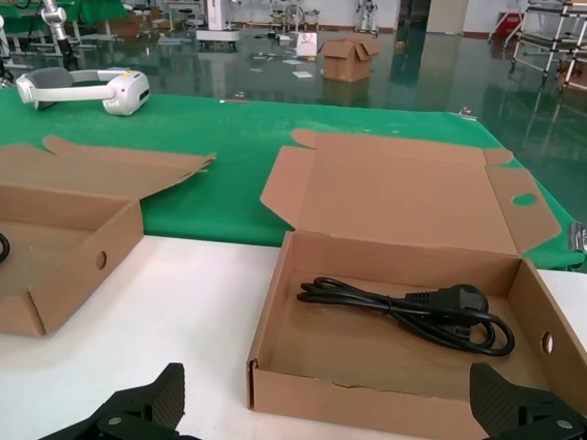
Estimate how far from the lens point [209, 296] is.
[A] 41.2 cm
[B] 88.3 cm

A

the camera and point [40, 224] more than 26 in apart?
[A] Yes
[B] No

B

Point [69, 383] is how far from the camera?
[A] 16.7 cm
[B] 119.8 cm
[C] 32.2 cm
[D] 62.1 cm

C

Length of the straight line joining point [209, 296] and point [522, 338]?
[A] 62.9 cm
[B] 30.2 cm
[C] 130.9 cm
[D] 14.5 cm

B

